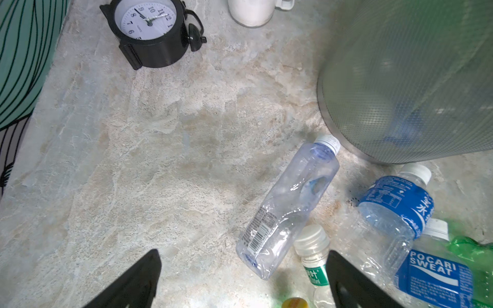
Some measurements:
direction to move the black alarm clock to reach the white jar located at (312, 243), left or right: right
From the camera's view, the green label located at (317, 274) is located, with respect to the hand, on the right.
The way the black alarm clock must go, vertically in the frame, to land at the green label is down.
the on-screen vertical direction for getting the black alarm clock to the white jar is down
